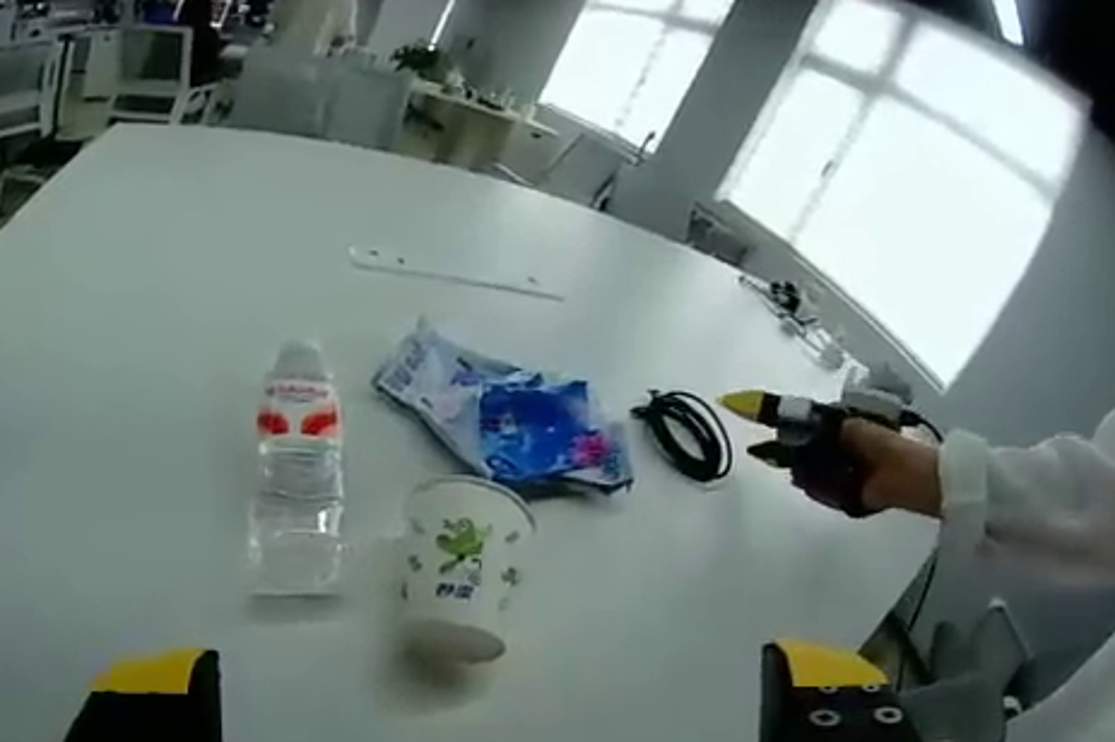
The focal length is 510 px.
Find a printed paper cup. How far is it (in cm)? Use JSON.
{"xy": [463, 564], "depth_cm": 23.3}
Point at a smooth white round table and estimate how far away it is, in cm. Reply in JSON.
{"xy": [140, 268], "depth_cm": 38.2}
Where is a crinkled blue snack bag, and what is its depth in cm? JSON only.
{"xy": [502, 413], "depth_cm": 36.5}
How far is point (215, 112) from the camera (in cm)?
207.7
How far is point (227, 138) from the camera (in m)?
0.749
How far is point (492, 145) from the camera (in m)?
3.205
